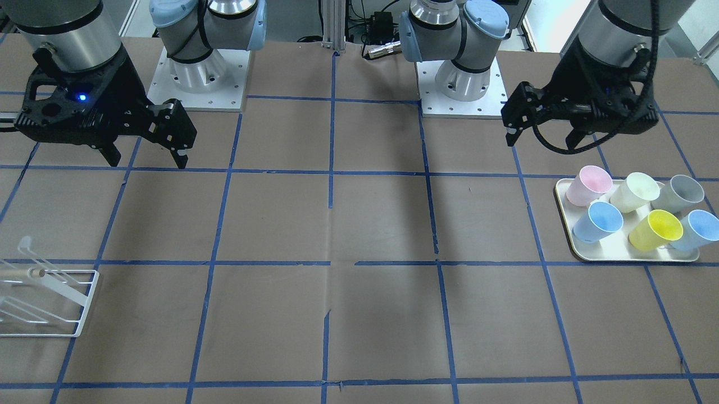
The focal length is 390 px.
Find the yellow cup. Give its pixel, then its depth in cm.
(659, 228), 88.5 cm
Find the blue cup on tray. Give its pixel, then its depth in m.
(702, 224), 0.883 m
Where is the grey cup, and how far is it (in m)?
(678, 194), 0.914 m
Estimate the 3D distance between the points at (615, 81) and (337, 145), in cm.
67.5
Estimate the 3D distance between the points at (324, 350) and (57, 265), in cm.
59.2
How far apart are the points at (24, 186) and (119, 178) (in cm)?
20.6
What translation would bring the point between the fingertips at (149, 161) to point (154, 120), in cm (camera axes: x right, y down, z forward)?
4.7, -3.9, -7.6
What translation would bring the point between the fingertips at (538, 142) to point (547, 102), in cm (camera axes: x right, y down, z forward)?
-2.8, -3.6, -8.6
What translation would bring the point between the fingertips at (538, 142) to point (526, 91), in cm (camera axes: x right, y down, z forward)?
-5.7, -4.8, -9.4
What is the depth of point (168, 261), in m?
0.83
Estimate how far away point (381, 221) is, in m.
0.91
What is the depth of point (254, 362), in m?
0.74
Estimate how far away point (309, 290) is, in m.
0.82
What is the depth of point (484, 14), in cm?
92.6
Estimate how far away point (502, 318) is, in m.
0.81
